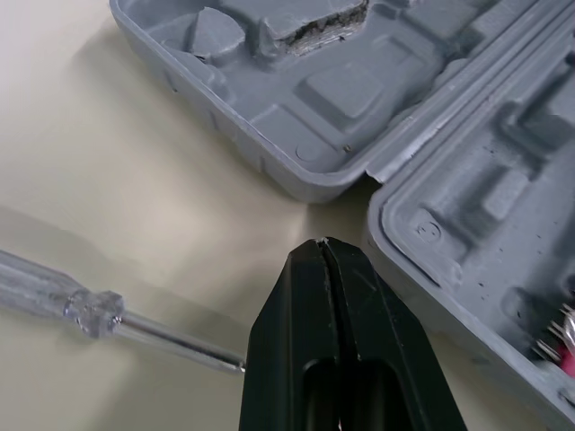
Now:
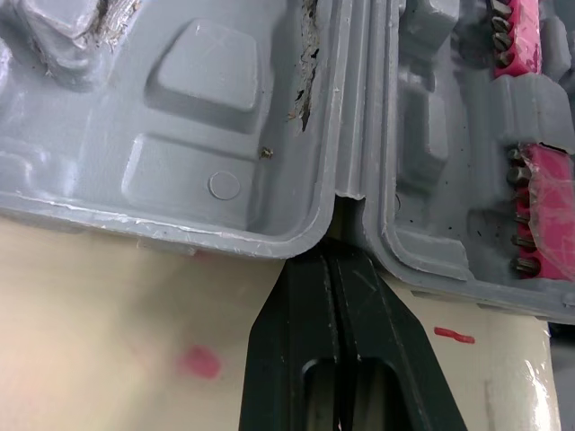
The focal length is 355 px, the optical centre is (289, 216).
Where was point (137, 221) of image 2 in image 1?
moved
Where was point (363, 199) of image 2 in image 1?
moved
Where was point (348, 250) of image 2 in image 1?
on the gripper
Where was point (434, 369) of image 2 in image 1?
on the gripper
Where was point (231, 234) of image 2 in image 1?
moved
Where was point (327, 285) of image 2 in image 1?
on the gripper
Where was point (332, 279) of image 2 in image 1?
on the gripper
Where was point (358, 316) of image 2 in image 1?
on the gripper
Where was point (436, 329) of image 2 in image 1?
out of view
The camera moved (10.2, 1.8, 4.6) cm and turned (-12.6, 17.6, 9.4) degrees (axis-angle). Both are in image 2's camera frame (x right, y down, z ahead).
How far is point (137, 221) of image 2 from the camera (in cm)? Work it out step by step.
Same point in image 1: it moved, so can't triangulate
Depth ≈ 6.7 cm
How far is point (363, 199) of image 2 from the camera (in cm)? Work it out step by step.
Same point in image 1: it moved, so can't triangulate
Depth ≈ 7.9 cm
